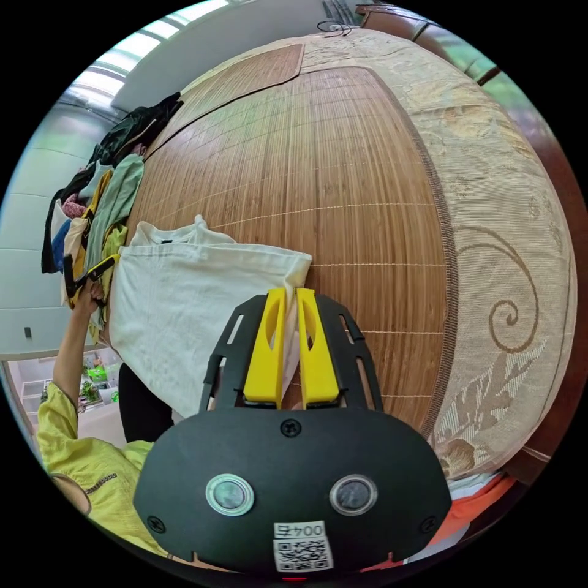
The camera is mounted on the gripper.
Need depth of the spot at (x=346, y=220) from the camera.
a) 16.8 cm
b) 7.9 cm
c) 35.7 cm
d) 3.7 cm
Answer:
a)
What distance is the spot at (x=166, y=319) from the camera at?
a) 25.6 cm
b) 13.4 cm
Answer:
a)
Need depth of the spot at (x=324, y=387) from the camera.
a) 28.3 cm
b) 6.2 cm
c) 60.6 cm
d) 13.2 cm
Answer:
b)
